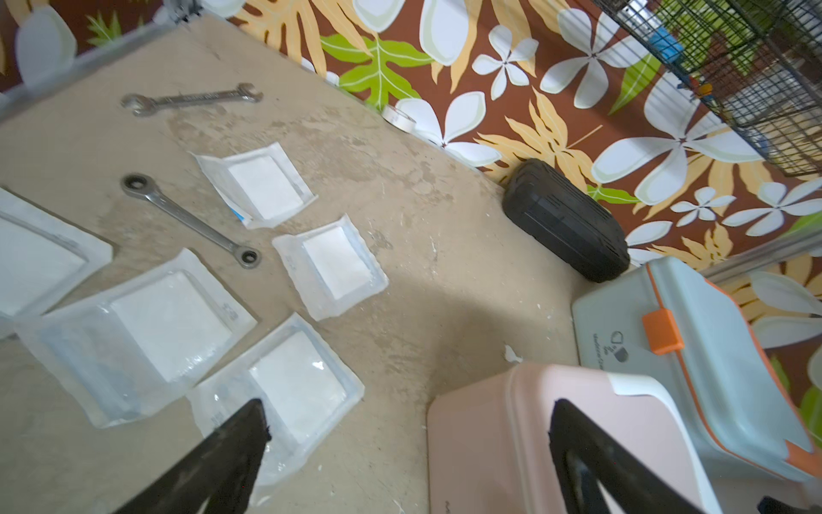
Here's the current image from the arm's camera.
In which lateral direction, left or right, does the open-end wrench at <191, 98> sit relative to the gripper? left
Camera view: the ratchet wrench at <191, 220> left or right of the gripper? left
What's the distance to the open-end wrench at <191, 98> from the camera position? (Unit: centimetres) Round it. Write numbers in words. thirty-five centimetres
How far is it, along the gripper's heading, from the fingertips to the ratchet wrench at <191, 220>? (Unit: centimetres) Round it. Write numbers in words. twenty centimetres
